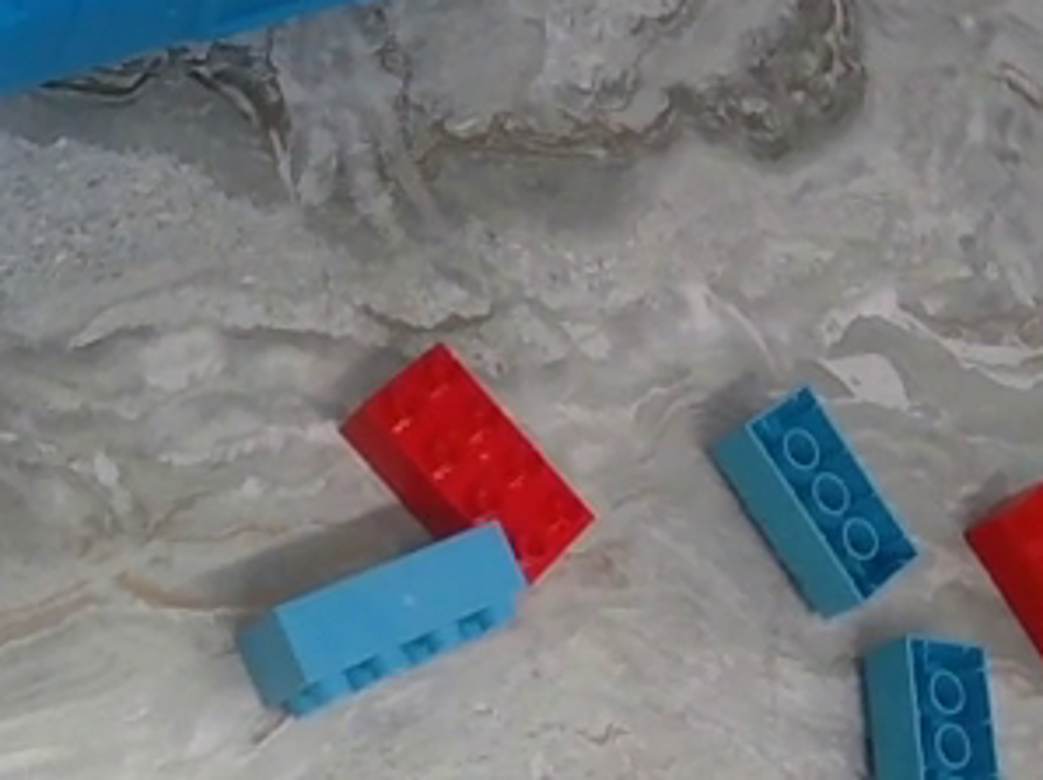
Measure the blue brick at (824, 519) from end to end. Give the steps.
Actual span ≈ 6.3 cm
Opposite edges: (759, 418), (873, 594)
Span in the image = √((873 - 759)² + (594 - 418)²) = 210 px
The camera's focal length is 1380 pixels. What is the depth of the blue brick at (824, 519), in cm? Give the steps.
Depth = focal length × actual span / span in the image = 1380 × 6.3 / 210 = 41.4 cm
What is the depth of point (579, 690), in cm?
37.4
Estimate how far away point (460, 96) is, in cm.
42.0
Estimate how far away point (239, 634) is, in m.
0.334
